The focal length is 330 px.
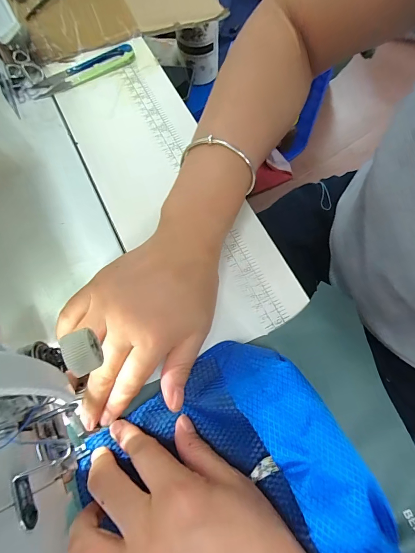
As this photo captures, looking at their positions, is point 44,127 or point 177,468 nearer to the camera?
point 177,468

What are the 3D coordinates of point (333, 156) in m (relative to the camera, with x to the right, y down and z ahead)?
(0.451, -0.432, 1.167)

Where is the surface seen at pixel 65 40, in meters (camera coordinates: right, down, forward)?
(-0.163, -0.271, 0.371)

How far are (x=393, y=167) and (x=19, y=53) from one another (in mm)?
401

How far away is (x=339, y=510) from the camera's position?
190 millimetres

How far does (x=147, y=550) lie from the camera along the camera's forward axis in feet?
0.562

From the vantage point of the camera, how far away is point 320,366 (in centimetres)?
26.7

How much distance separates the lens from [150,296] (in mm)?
224

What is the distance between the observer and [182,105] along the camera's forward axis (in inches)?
13.48

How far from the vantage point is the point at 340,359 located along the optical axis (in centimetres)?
27.2

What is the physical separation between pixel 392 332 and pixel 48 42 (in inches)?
19.72

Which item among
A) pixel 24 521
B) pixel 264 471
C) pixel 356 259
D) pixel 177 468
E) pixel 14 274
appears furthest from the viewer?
pixel 356 259

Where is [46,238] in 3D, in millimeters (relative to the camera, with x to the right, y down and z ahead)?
(-147, -36, 304)

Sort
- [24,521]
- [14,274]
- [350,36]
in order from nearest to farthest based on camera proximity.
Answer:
[24,521], [350,36], [14,274]

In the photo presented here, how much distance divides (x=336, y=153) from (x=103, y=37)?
3.251 feet

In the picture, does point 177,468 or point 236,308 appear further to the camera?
point 236,308

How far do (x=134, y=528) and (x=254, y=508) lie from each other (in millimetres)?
64

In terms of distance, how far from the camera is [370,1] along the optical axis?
9.08 inches

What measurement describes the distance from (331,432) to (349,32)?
288 millimetres

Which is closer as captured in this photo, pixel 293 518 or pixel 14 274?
pixel 293 518

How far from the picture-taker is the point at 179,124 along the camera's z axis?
0.338m

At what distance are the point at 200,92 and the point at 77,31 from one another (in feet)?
1.077

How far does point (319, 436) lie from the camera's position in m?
0.205
